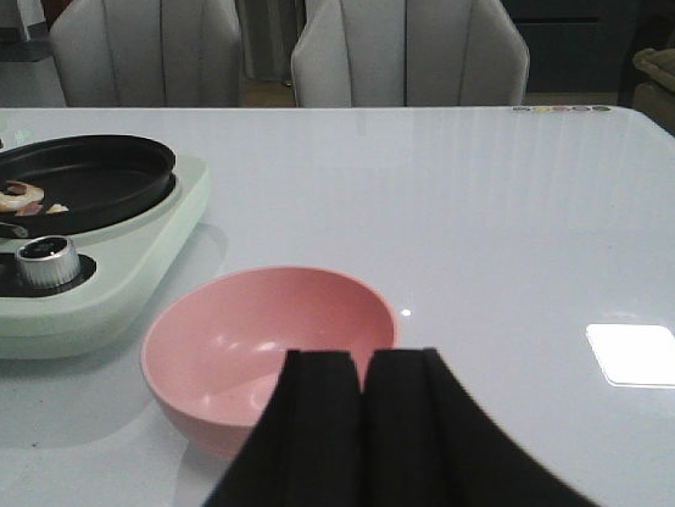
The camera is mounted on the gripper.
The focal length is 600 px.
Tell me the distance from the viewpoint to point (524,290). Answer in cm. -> 46.3 centimeters.
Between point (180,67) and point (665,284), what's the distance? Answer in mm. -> 1405 millimeters.
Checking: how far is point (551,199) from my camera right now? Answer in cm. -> 60.5 centimeters.
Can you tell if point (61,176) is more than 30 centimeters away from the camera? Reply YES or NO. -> YES.
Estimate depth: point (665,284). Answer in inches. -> 18.3 inches.
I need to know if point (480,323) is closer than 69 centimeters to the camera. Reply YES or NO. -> YES.
